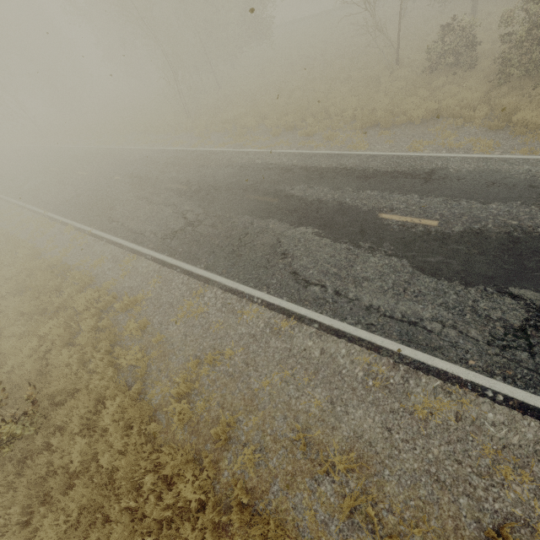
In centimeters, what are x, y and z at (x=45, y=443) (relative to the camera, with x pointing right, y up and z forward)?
(-519, -400, 623)

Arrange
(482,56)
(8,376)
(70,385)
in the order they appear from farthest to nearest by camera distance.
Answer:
(482,56) > (8,376) > (70,385)

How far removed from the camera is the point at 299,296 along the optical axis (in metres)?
6.71

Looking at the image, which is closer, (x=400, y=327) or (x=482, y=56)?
(x=400, y=327)

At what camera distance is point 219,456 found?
5.04 meters

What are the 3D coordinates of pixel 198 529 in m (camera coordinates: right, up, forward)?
(-1.18, -4.29, 4.47)

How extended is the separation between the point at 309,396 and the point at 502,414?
10.2 ft

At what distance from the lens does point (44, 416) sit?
6188 mm

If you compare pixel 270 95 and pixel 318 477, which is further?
pixel 270 95

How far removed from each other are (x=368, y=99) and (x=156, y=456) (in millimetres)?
16981

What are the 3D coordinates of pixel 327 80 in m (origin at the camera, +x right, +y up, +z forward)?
(3.70, 12.13, 17.30)

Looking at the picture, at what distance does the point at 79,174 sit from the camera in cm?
1789

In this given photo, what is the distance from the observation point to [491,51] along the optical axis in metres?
13.0

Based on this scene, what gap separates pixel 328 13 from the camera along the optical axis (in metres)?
33.6

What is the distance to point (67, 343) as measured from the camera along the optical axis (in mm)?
8188

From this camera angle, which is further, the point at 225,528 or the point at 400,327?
the point at 400,327

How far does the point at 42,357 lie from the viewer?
25.6 ft

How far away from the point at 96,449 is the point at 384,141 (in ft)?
43.2

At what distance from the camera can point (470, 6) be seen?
63.1ft

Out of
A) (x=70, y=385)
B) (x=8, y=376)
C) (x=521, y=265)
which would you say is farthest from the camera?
(x=8, y=376)

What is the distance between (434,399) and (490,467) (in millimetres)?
1055

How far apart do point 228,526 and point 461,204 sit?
343 inches
